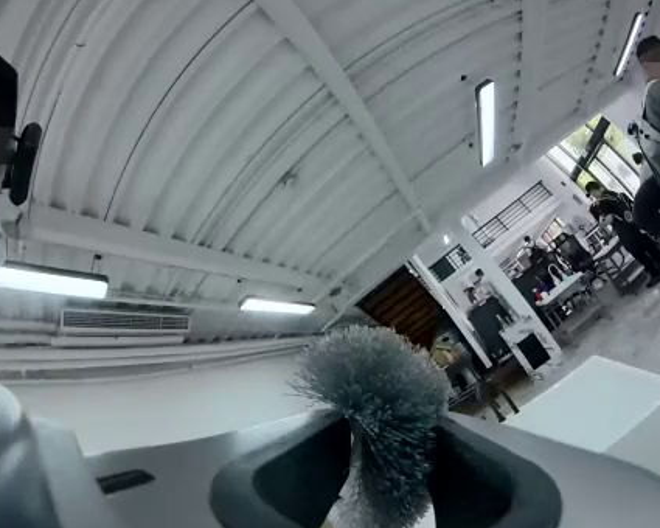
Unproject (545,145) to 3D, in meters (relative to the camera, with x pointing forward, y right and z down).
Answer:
(2.494, 3.142, -1.991)

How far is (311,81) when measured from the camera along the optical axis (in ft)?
4.614

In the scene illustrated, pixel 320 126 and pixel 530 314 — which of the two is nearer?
pixel 320 126

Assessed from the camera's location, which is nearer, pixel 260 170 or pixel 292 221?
pixel 260 170

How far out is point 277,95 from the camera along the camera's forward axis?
140.5cm

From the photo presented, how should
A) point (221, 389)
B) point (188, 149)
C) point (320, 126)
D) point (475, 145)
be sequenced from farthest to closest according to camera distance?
point (221, 389) > point (475, 145) > point (320, 126) > point (188, 149)

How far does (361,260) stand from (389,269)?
0.578m

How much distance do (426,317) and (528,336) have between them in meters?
2.149

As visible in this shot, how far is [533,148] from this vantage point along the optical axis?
2637mm

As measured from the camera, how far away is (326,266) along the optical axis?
3.228 meters

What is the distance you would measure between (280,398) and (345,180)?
3.037 meters

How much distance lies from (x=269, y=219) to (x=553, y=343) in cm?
338.0

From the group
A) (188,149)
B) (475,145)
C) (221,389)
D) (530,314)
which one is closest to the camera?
(188,149)

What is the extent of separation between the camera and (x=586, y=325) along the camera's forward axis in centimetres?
193.5

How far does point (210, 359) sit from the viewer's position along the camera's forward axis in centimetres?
284.7

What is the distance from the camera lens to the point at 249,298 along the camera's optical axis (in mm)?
2334

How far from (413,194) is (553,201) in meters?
4.276

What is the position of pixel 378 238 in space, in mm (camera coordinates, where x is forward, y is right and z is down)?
(3231, 658, -365)

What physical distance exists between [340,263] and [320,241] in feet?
2.162

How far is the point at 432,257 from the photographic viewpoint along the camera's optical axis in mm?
4520

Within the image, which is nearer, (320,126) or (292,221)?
(320,126)

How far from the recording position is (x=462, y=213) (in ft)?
10.384

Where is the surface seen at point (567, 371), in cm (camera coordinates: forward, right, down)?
(149.2, 243.7, 109.9)
